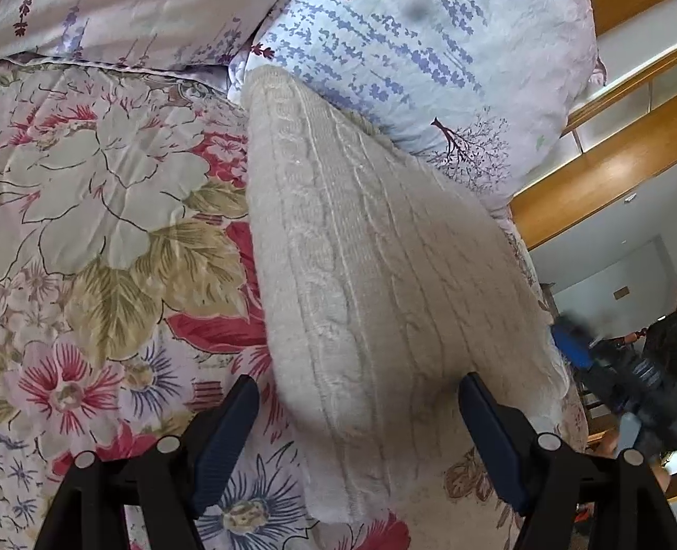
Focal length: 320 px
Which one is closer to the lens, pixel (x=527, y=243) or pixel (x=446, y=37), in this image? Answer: pixel (x=446, y=37)
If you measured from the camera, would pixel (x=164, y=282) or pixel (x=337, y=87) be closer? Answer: pixel (x=164, y=282)
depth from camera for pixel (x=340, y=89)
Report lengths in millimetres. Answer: 205 mm
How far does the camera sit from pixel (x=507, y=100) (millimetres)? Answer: 245 mm
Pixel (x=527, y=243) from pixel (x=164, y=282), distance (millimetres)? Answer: 1681 mm
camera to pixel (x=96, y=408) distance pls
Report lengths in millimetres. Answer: 78 mm
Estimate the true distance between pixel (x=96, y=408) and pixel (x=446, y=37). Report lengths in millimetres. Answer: 300 mm
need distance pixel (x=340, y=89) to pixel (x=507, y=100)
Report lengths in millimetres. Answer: 167 mm
